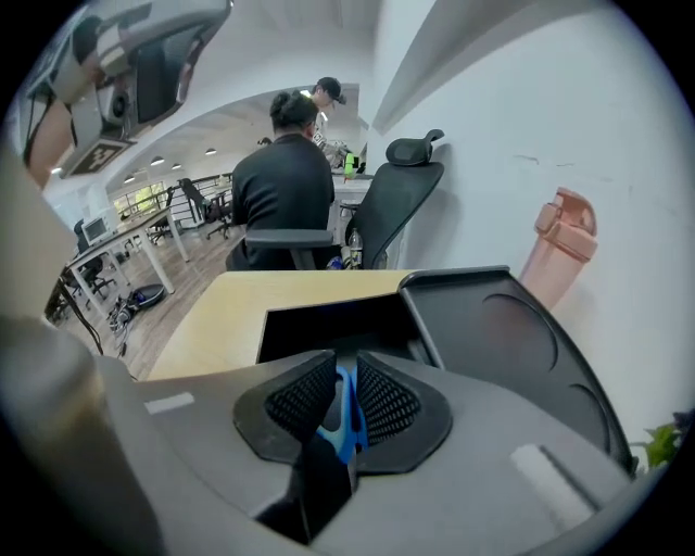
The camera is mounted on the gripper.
**At which pixel can you see the seated person, and how far away, in cm?**
(x=285, y=179), 47 cm

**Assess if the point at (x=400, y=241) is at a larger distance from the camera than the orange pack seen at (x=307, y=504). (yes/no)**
No orange pack in view, so I can't say.

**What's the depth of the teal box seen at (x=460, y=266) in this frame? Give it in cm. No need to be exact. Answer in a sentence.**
I can't answer that: there isn't a teal box in the photo.

**distance the point at (x=203, y=226) and the point at (x=459, y=149)
Give it in cm. No need to be exact. Answer in a sentence.**
Between the point at (x=203, y=226) and the point at (x=459, y=149), the distance is 365 cm.

**how far away is the point at (x=306, y=180) from the camera in this shot
Give it in cm. No need to be exact. Answer in a sentence.**
Relative to the camera, the point at (x=306, y=180) sits at a depth of 51 cm.

